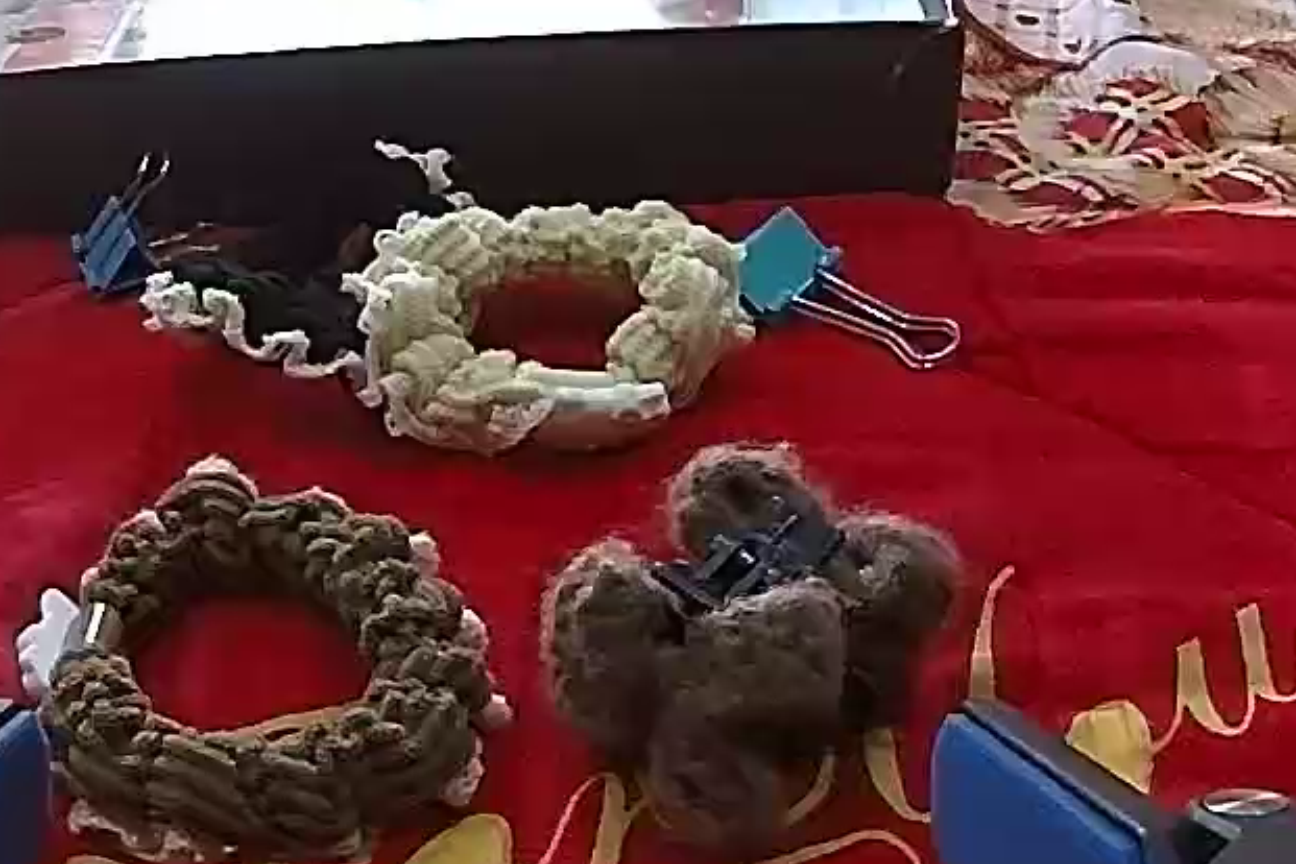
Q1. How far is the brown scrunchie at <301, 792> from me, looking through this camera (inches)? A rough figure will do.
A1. 8 in

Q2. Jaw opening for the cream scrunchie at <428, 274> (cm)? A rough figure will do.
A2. 7 cm

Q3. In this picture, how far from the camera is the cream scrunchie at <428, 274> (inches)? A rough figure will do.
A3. 11 in

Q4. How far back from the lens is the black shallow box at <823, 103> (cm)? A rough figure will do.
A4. 32 cm

